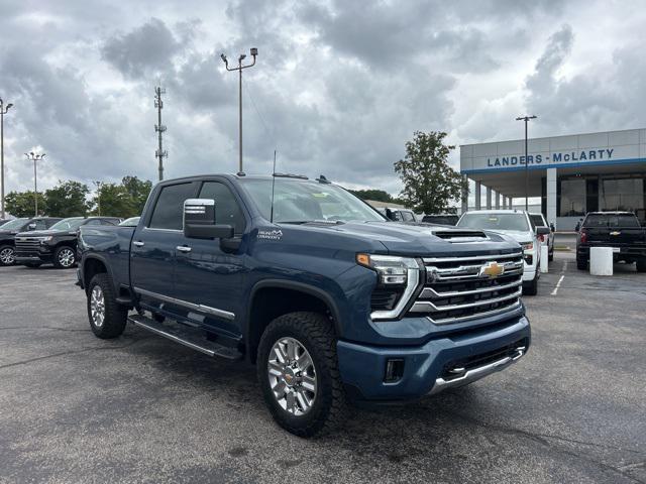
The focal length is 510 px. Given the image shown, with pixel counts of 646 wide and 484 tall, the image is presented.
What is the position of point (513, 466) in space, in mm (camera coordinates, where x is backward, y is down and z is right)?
(-3125, 1379, 1168)

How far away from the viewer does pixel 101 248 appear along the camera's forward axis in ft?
20.4

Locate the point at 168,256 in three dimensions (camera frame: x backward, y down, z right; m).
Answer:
(-4.83, 0.14, -1.47)

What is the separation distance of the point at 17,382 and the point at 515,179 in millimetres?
48174

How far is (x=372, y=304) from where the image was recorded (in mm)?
3102

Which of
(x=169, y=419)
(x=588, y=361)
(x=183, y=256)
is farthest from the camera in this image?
(x=588, y=361)

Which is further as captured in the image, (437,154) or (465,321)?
(437,154)

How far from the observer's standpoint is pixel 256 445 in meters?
3.41

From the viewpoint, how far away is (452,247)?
3342 mm

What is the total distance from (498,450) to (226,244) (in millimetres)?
2434

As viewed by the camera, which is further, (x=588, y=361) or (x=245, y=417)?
(x=588, y=361)

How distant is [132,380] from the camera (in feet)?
15.6

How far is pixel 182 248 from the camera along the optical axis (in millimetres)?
4609

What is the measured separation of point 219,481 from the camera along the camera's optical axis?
9.66ft

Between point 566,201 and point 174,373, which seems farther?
point 566,201

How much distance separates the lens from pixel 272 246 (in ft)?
12.3

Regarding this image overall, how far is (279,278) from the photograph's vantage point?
358 cm

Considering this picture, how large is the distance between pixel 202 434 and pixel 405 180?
3310 centimetres

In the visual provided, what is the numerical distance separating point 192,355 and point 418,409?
8.98ft

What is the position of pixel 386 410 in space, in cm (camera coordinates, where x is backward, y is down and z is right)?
(-403, 134, 50)

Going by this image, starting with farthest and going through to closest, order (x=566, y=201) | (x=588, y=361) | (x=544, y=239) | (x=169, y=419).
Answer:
(x=566, y=201) → (x=544, y=239) → (x=588, y=361) → (x=169, y=419)

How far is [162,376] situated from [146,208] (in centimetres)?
185

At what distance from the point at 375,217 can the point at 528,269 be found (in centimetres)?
590
